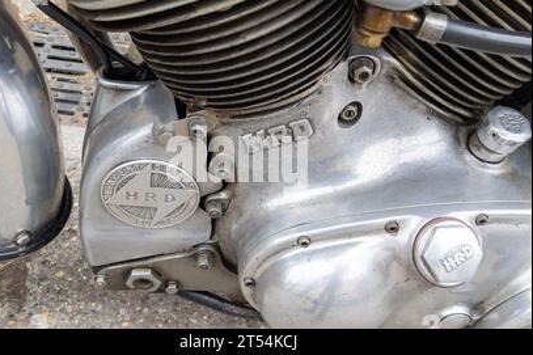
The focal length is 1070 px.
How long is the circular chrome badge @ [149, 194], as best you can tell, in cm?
About 6.7 centimeters.
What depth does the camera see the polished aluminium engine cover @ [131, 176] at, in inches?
About 28.9 inches.
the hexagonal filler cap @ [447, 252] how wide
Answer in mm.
About 48 millimeters.
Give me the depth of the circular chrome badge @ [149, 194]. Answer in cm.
About 74.5 centimeters.
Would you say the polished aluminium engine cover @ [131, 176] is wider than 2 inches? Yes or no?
Yes.
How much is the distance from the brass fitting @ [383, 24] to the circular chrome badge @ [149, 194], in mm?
About 208 millimeters.
